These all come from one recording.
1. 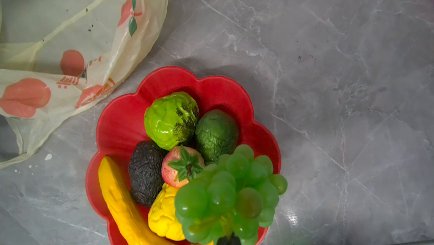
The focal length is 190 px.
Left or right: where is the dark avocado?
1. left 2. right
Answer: 1
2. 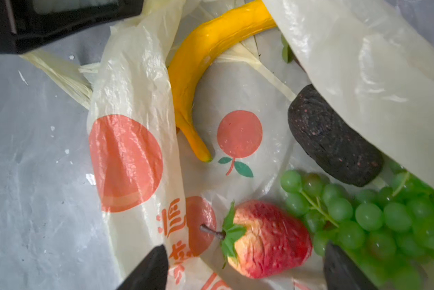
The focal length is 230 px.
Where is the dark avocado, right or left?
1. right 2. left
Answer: 1
